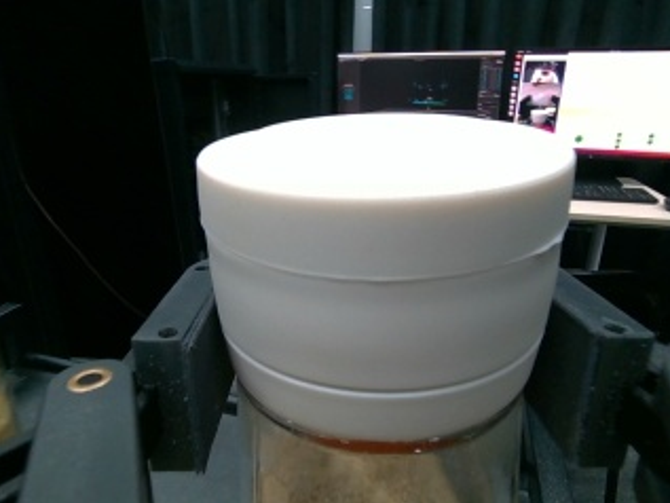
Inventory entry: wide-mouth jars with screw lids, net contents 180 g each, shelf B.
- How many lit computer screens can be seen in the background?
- Two screens
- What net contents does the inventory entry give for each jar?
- The entry gives net contents of 180 g for each jar.
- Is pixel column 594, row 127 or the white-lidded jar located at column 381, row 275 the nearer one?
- Should be the white-lidded jar located at column 381, row 275.
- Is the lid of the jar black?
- No, the lid is white.
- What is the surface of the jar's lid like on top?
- Smooth and plain
